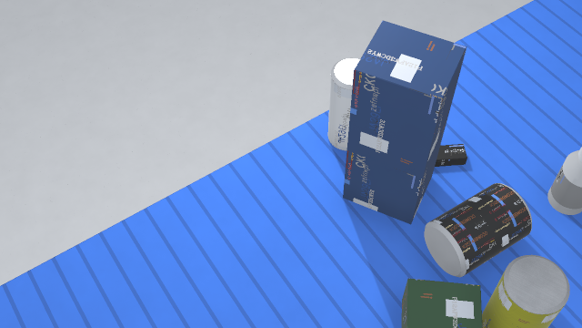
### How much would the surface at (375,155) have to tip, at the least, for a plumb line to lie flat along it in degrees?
0

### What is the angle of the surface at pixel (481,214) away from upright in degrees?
88

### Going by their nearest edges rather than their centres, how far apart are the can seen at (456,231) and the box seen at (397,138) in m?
0.026

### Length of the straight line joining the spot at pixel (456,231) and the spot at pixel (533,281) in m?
0.114

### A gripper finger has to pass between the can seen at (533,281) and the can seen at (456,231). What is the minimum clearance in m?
0.037

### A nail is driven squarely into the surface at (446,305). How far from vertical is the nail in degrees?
0

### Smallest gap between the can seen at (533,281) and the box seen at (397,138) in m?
0.137

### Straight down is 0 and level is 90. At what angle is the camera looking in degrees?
35

